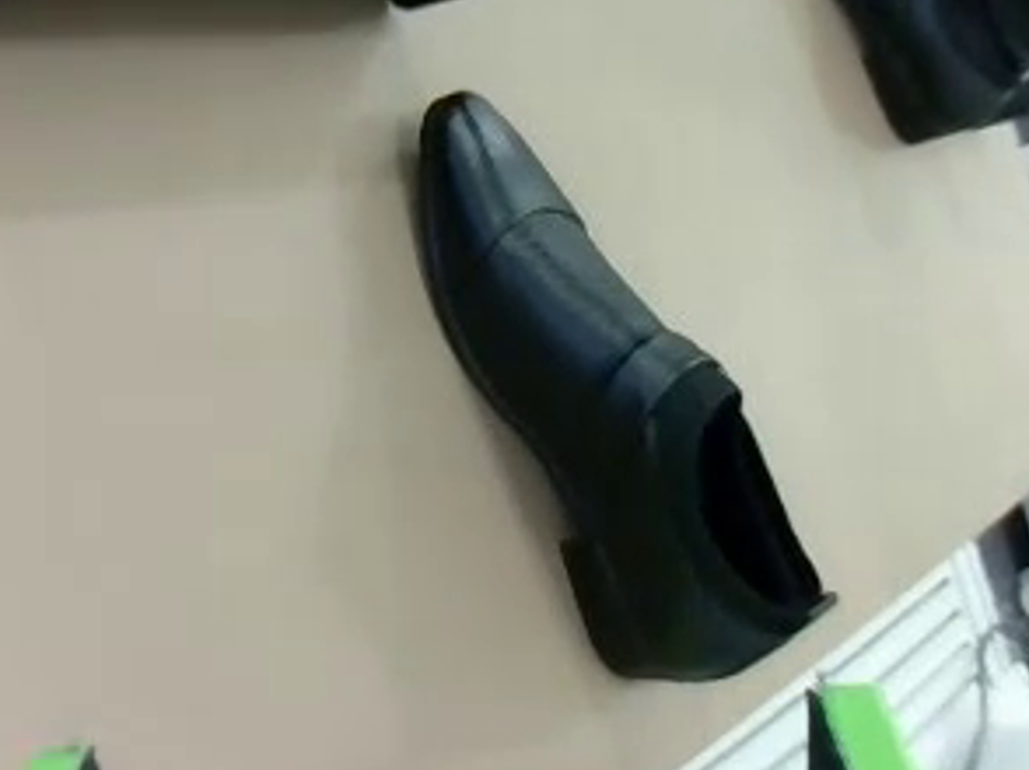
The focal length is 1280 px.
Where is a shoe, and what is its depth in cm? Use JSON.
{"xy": [691, 568], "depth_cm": 48.1}
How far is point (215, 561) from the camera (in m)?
0.443
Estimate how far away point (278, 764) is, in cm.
43.8
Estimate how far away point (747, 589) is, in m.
0.489
